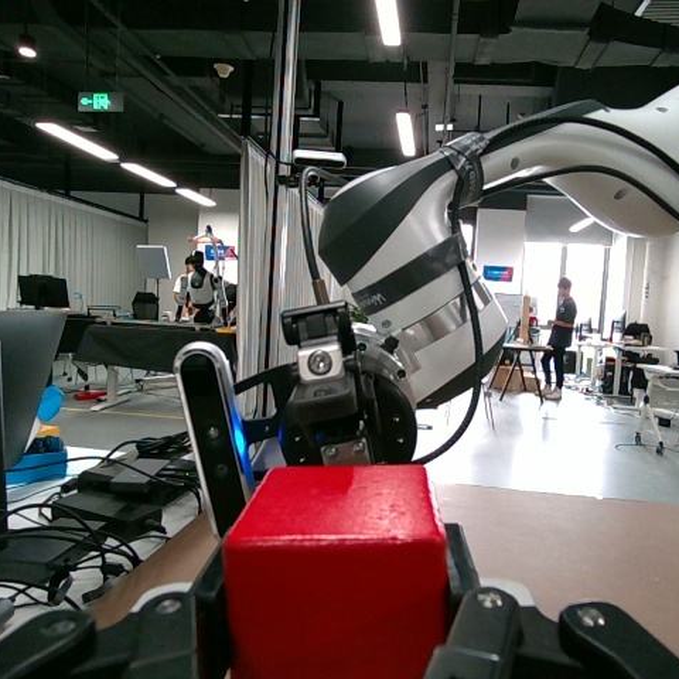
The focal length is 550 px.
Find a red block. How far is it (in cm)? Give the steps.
Location: (337, 576)
Opposite edges: (225, 574), (446, 571)
Apparent span = √((446 - 225)² + (574 - 571)²) = 221 px
Real span ≈ 4.9 cm
Depth = focal length · real span / apparent span = 550 · 4.9 / 221 = 12.2 cm
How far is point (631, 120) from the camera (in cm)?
45.3
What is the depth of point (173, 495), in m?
1.10
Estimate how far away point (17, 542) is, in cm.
85.8
